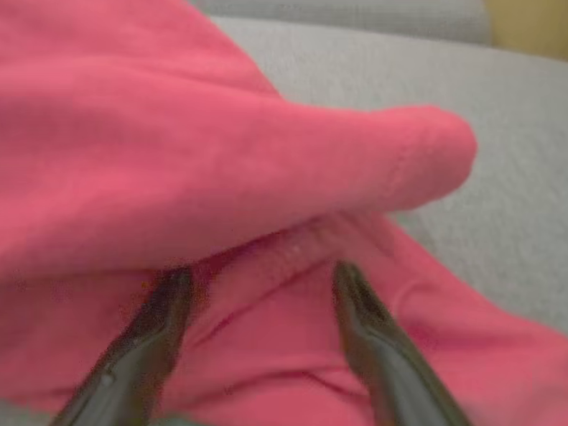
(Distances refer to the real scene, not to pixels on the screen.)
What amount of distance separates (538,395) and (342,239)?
0.064 metres

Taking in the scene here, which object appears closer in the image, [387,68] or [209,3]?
[387,68]

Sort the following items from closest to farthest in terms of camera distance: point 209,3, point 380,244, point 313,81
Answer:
point 380,244 < point 313,81 < point 209,3

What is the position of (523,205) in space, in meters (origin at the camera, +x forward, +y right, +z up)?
(0.155, 0.100, 0.003)

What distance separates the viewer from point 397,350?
2.95 inches

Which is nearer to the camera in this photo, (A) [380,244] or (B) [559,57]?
(A) [380,244]

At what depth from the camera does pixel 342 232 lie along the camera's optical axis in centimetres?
11.6

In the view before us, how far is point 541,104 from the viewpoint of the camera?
225mm

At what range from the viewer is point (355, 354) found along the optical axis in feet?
0.276

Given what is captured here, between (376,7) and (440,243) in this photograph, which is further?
(376,7)

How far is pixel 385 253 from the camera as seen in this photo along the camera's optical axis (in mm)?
118

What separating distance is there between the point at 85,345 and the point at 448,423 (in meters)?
0.083

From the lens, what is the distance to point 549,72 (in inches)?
10.69

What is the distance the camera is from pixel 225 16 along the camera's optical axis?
15.63 inches

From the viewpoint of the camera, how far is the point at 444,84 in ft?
0.734

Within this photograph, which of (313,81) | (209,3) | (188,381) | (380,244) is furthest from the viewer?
(209,3)

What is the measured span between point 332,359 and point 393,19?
41.3cm

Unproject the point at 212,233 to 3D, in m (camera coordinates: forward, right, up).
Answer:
(0.084, -0.017, -0.005)

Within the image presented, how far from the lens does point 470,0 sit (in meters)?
0.458

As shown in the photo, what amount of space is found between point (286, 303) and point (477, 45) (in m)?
0.457

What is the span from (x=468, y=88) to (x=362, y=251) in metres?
0.162

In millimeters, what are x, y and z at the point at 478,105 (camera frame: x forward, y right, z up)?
(209, 108, 59)

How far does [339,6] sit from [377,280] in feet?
1.251
